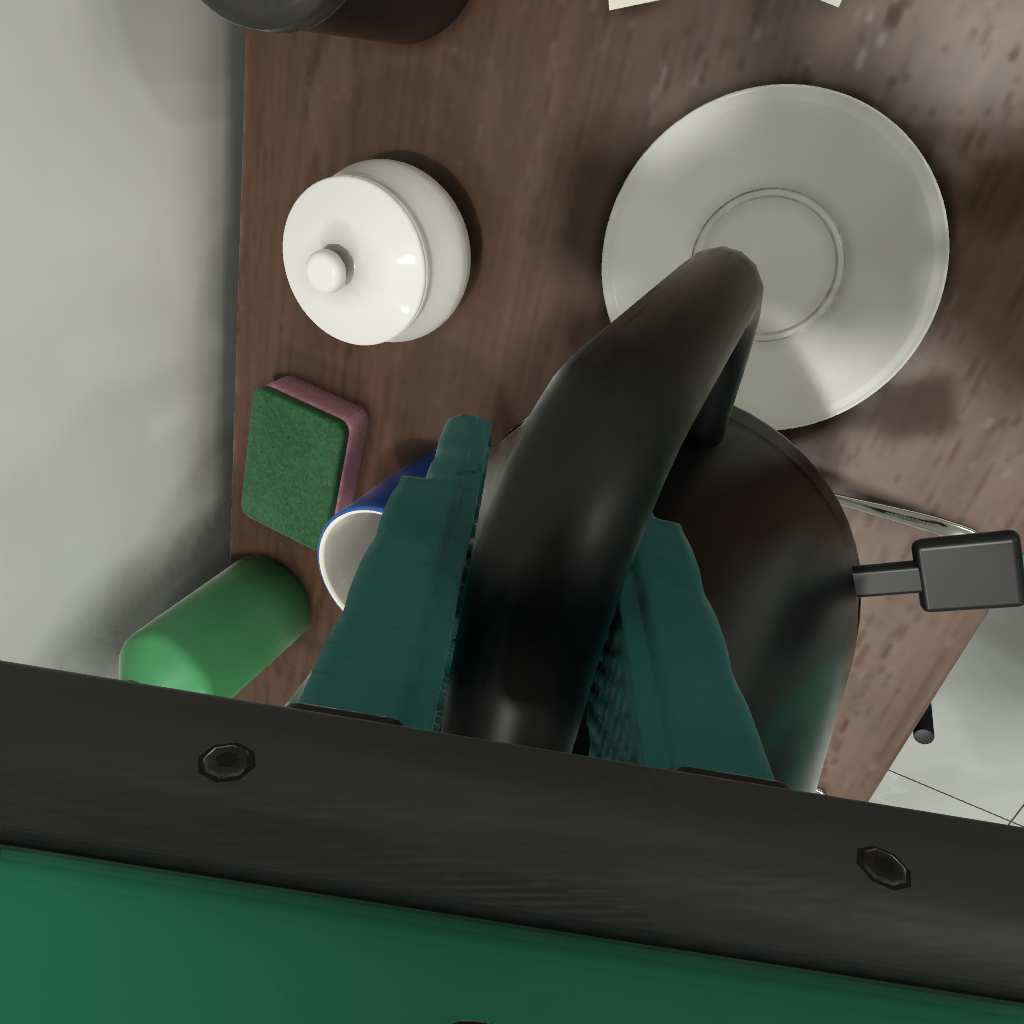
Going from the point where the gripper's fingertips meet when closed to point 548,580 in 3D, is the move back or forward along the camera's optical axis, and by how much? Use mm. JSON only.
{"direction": "back", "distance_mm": 92}

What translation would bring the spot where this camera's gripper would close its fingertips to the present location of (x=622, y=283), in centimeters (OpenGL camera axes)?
(4.8, 10.0, -18.6)

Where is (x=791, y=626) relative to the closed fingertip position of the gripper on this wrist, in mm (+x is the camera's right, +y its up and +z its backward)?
(68, -40, -6)

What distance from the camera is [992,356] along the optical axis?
364mm

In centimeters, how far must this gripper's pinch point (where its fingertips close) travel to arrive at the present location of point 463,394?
27.3

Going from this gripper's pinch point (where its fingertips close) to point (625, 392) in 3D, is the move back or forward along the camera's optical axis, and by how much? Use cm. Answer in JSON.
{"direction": "back", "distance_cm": 8.6}

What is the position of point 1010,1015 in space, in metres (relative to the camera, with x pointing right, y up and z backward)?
(0.037, -0.037, -0.060)

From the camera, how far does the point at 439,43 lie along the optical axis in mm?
398

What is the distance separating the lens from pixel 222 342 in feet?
1.733

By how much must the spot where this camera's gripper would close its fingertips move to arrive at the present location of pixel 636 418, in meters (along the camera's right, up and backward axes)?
(0.013, 0.004, 0.088)

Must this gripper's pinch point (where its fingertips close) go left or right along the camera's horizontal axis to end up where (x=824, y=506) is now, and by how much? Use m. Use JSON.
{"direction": "right", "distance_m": 0.097}

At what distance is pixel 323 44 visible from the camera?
419mm

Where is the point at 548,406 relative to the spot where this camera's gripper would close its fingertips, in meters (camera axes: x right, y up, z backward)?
(0.000, 0.006, 0.085)

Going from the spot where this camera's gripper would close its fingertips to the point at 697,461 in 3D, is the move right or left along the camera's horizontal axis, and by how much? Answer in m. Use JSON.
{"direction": "right", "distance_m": 0.050}

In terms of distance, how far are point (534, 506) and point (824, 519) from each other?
0.569ft

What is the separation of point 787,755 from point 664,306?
109mm

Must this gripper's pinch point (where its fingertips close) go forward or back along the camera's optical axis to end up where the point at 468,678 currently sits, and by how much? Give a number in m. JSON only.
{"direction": "back", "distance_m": 0.079}

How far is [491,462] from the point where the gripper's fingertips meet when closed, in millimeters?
64

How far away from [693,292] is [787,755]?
10.8 centimetres

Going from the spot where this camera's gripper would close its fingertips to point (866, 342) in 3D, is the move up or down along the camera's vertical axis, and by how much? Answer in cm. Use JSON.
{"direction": "up", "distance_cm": 6.6}
